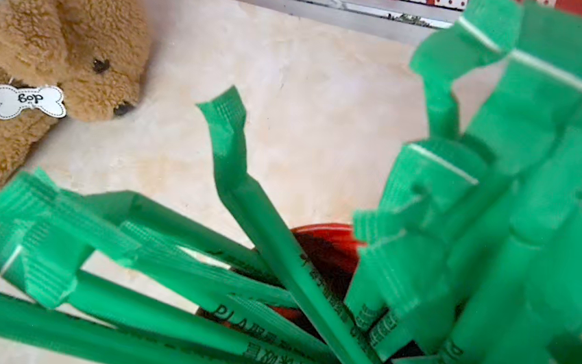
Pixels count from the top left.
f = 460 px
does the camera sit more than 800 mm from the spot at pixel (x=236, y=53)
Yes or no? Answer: no
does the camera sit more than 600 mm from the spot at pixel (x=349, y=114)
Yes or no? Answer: no
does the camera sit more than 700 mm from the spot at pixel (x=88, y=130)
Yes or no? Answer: no
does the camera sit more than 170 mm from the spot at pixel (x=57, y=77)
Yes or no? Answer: yes
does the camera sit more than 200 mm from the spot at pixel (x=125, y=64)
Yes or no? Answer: yes
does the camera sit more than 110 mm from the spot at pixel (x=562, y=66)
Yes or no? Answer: no
